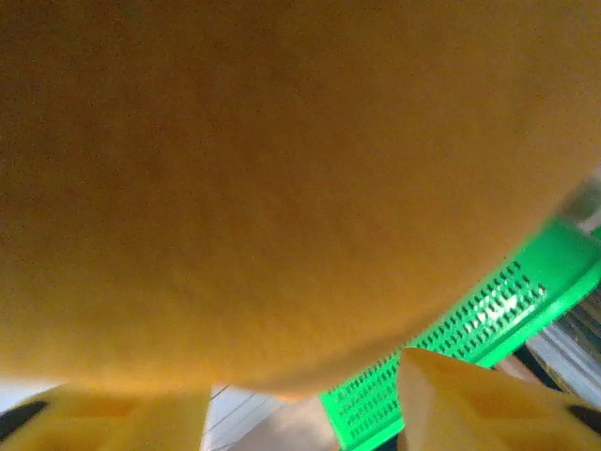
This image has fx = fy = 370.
Of point (539,238) and point (517,405), the more remote from the camera is point (539,238).
From where the picture was taken, point (496,377) is about 7 cm away.
Looking at point (580,250) and point (47,436), the one further back is point (580,250).
Of point (363,384) and point (72,409), the one farther from the camera is point (363,384).
